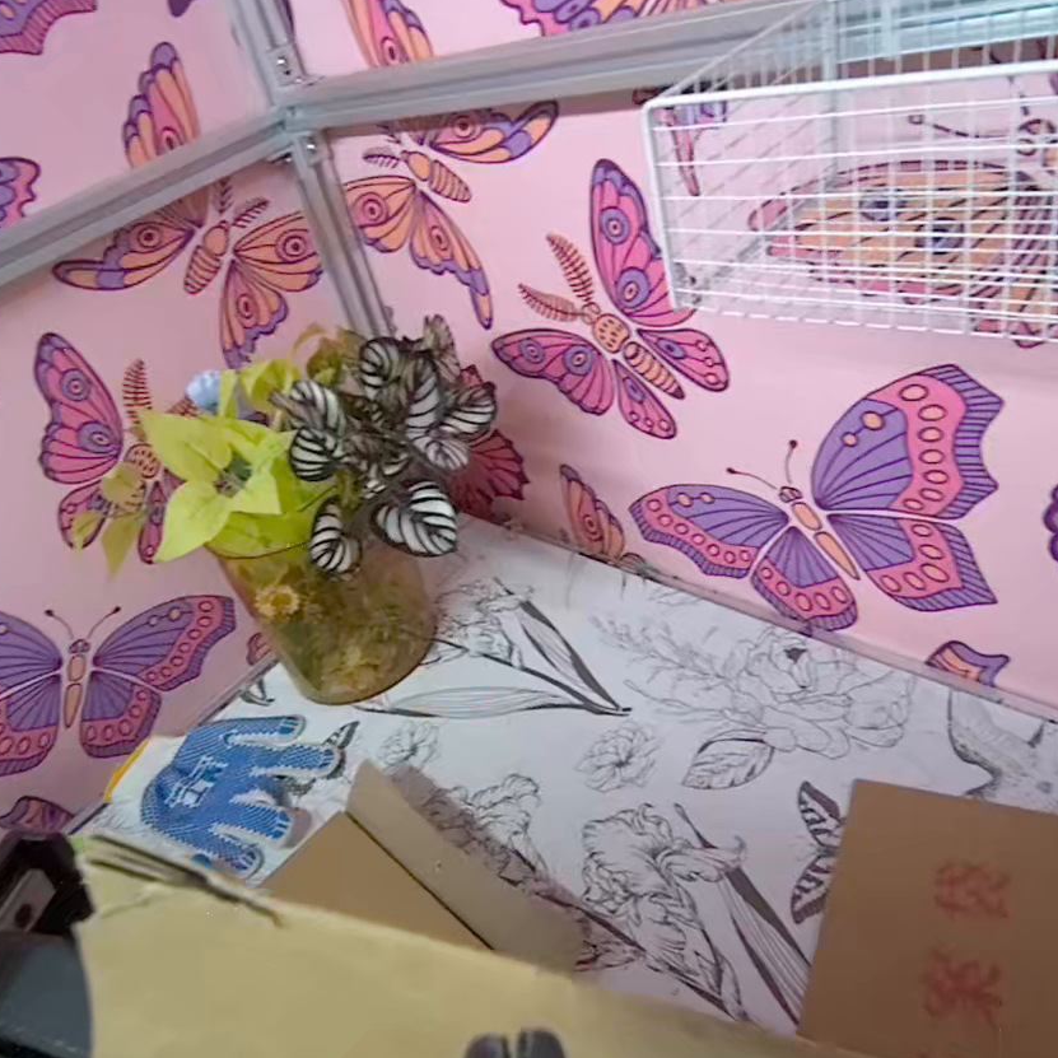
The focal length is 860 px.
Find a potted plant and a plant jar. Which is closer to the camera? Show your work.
Potted plant: at (315, 457), depth ≈ 58.2 cm
Plant jar: at (348, 627), depth ≈ 72.5 cm
Comparison: 58.2 < 72.5
Answer: potted plant
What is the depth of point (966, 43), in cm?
38.3
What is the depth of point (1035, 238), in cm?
44.1
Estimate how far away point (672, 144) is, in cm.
55.0
